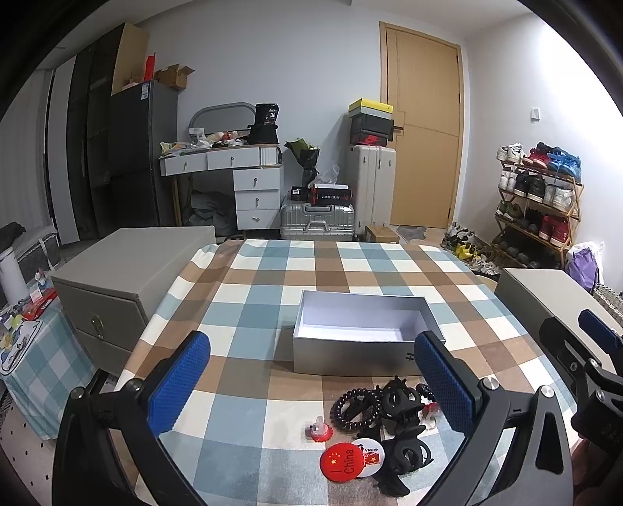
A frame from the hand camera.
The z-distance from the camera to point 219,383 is 10.2 in.
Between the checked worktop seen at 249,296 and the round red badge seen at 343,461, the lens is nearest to the round red badge.
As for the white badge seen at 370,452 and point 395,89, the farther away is point 395,89.
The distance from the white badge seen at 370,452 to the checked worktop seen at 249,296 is 13.2 in.
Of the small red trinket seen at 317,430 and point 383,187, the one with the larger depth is point 383,187.
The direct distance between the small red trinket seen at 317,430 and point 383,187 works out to 66.2 in.
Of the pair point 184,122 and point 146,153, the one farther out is point 184,122.
